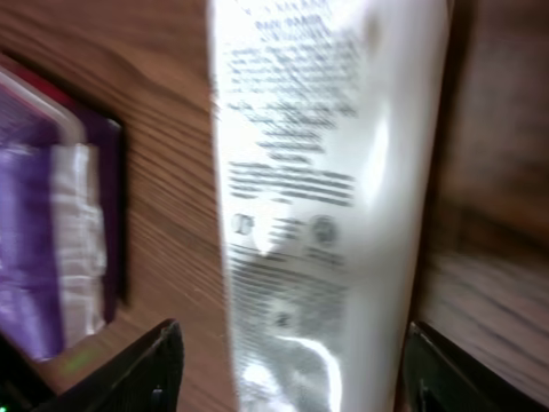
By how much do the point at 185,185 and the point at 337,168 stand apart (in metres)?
0.091

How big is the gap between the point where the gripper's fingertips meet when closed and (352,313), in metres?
0.022

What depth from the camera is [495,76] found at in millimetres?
88

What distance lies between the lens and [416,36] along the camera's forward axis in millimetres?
82

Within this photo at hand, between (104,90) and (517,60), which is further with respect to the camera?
(104,90)

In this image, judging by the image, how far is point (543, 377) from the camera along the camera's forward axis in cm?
10.4

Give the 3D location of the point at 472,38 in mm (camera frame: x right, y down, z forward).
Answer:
(49, -41, 88)

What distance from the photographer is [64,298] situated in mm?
190

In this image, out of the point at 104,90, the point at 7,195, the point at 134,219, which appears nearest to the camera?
the point at 7,195

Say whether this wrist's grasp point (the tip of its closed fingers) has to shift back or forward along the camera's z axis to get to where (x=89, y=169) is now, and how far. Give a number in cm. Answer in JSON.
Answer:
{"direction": "forward", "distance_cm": 7.1}

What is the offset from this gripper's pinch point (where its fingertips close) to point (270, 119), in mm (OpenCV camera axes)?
(-5, -57, 4)

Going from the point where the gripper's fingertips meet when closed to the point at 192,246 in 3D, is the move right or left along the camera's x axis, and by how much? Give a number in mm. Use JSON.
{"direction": "left", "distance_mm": 43}

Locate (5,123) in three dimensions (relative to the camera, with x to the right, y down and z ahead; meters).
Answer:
(-0.104, -0.032, 0.148)

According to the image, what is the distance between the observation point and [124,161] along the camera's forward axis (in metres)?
0.188

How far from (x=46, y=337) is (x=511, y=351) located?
20.6cm

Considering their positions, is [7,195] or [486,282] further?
[7,195]

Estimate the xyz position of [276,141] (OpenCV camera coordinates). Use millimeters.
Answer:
(1, -17, 100)

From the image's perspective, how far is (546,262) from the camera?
3.72 inches

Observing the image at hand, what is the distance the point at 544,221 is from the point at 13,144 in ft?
0.584

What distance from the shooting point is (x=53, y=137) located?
5.96 inches

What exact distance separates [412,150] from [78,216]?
15.1cm

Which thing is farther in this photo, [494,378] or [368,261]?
[368,261]

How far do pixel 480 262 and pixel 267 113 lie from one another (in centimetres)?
7.4

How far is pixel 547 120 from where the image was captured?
85 millimetres

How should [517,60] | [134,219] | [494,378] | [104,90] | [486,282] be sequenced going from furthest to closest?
[134,219]
[104,90]
[486,282]
[517,60]
[494,378]

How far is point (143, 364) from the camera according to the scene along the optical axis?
0.242 ft

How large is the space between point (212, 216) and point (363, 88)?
9.7cm
